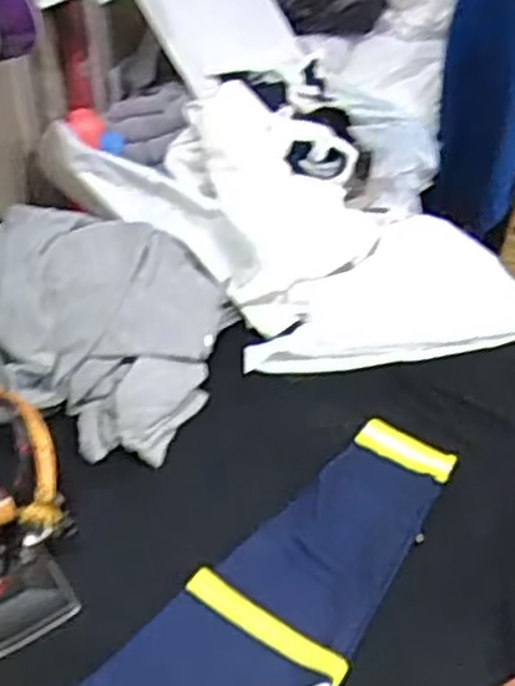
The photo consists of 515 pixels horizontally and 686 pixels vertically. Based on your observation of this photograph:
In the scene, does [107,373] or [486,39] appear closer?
[107,373]

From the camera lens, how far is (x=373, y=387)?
105.7cm

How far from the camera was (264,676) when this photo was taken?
0.723 metres

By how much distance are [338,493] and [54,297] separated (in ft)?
1.259

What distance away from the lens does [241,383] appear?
3.511 feet

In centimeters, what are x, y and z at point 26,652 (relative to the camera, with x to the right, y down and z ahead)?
(-20.6, 27.7, 75.7)

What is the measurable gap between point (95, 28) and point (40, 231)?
34.5cm

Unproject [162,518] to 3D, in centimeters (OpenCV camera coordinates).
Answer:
(-9.7, 17.9, 87.4)

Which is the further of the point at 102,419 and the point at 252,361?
the point at 252,361

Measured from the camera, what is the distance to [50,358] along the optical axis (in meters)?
0.977

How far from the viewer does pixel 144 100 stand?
1.247 m

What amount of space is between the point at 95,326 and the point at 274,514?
30.1 centimetres

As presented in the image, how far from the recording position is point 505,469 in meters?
0.959

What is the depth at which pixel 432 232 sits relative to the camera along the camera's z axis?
1193 millimetres

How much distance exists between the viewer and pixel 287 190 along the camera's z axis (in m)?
1.184

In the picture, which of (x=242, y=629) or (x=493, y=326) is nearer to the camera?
(x=242, y=629)

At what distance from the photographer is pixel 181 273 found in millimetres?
1107

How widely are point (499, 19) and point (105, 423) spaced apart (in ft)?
4.086

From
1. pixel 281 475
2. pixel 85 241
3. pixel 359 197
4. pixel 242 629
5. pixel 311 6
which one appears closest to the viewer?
pixel 242 629

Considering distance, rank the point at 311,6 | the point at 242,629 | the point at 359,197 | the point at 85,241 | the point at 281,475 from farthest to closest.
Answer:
the point at 311,6, the point at 359,197, the point at 85,241, the point at 281,475, the point at 242,629

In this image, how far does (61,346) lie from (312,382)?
1.017 feet

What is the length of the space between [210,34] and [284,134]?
0.864 feet

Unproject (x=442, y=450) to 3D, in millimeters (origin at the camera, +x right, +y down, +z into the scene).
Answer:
(202, 119, 955)
